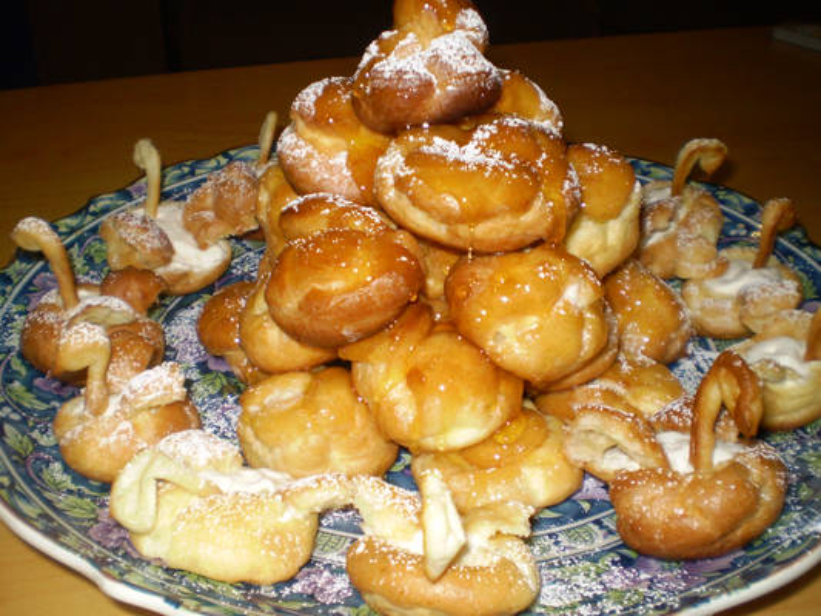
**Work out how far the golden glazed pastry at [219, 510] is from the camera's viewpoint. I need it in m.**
0.434 m.

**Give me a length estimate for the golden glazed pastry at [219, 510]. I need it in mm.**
68 mm.

